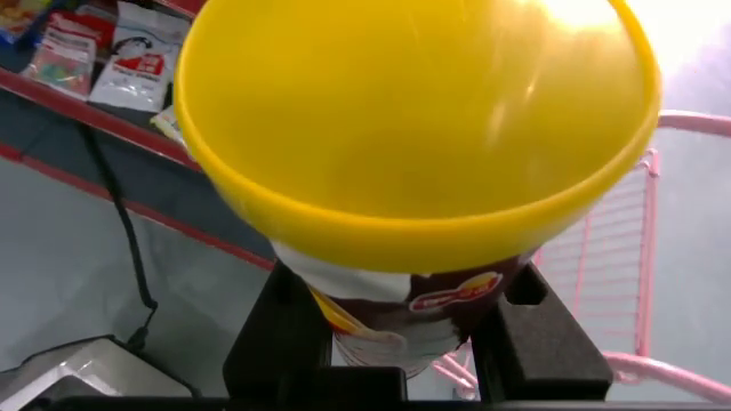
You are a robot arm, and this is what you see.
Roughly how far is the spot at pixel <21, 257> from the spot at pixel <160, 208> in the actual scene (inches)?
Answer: 16.6 inches
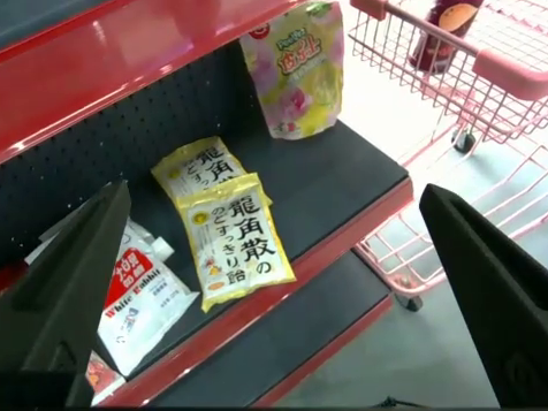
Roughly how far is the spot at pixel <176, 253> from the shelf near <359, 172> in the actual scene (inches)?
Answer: 12.5 inches
